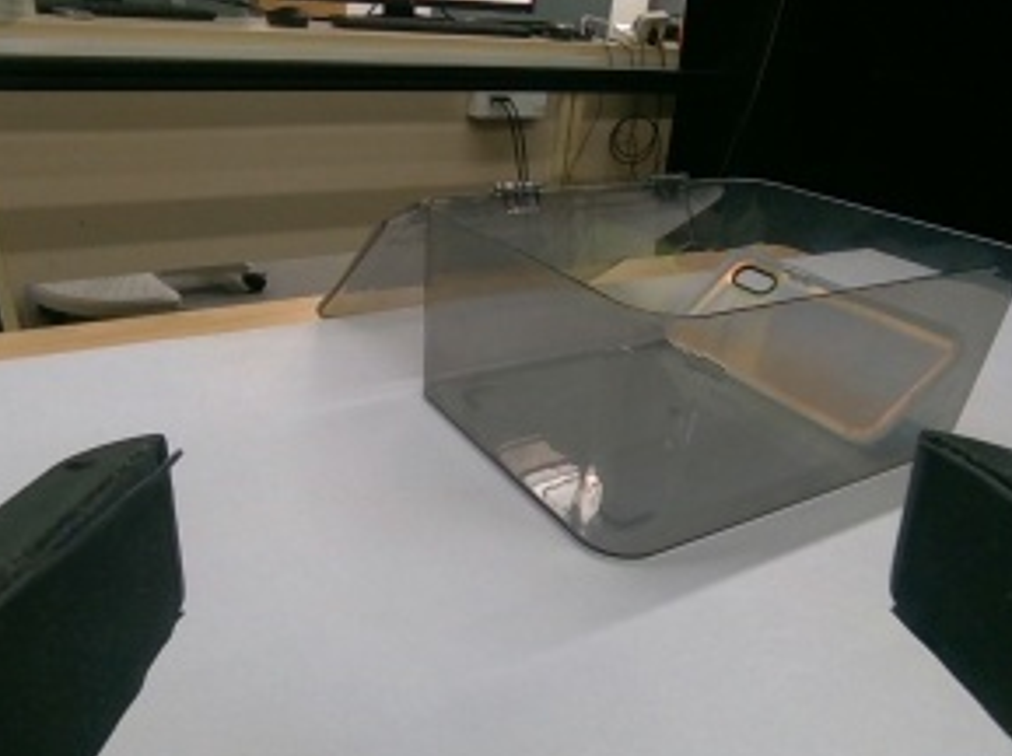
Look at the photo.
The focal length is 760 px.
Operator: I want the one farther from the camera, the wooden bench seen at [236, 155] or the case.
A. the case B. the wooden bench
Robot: B
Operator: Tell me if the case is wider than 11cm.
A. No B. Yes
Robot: B
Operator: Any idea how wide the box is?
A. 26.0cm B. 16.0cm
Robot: A
